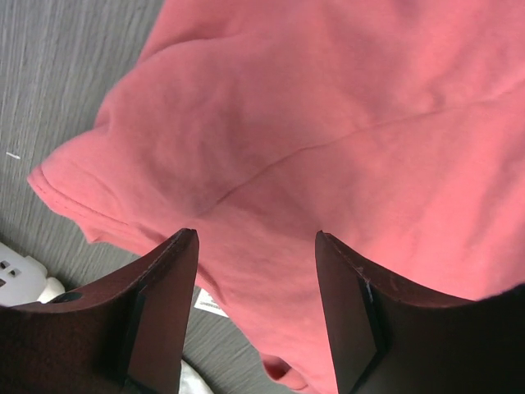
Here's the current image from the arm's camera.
how much left or right till im lined up with the cloth at (267, 123)
In cm, please. -> 0.5 cm right
Along the gripper's pointing direction, how far is the fingertip plane from the cloth at (267, 123) (cm)? -> 4.0 cm
